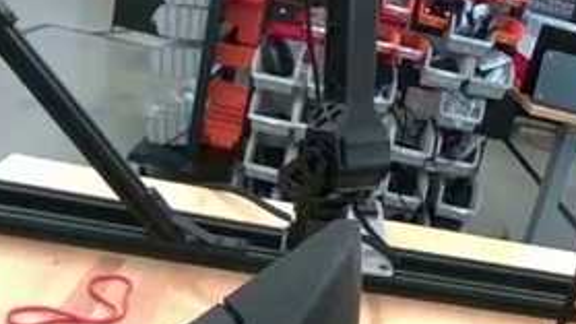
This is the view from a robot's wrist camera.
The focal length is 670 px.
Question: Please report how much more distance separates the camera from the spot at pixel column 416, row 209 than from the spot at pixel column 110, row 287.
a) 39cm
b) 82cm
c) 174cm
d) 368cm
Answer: c

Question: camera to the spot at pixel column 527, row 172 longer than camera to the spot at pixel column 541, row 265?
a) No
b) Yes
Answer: b

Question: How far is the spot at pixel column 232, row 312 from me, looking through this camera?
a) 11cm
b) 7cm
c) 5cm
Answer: b

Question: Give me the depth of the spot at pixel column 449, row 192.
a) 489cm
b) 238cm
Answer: b

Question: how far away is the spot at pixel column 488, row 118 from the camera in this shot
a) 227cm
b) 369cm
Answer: a

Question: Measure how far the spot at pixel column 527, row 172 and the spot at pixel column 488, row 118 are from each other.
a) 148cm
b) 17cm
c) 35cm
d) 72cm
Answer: a

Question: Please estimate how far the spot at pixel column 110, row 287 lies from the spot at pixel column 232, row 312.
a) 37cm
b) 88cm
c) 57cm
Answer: c

